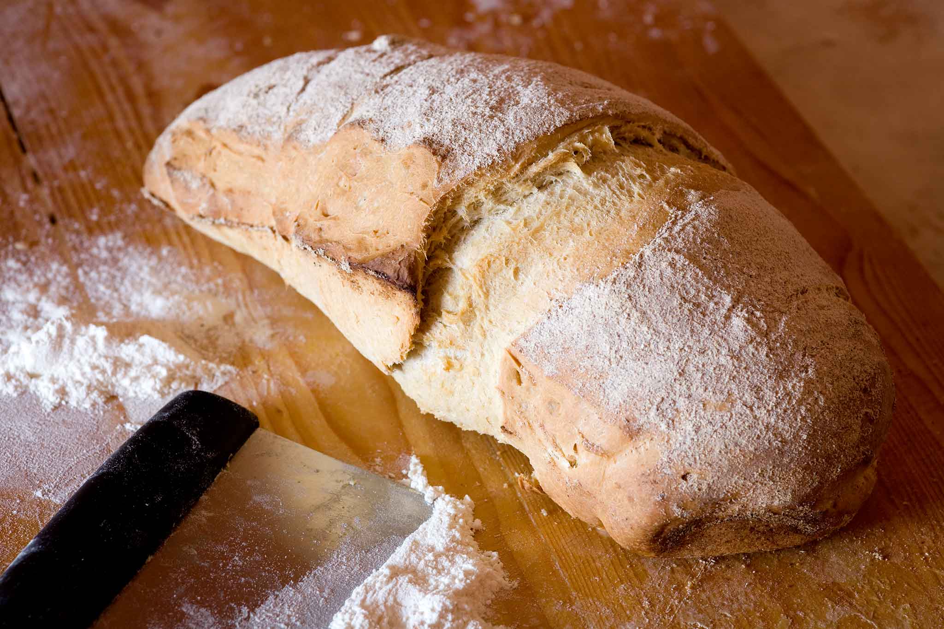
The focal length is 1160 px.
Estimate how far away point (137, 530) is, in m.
0.403
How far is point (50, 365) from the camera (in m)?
0.478
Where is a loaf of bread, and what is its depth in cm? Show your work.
Location: (552, 285)
Edge pixels: (212, 92), (870, 466)
Apparent span = √((870 - 212)² + (466 - 92)²) = 757 px
True span ≈ 27.0 cm
Distance from the camera = focal length · true span / apparent span = 1160 · 27.0 / 757 = 41.4 cm
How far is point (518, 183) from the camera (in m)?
0.418
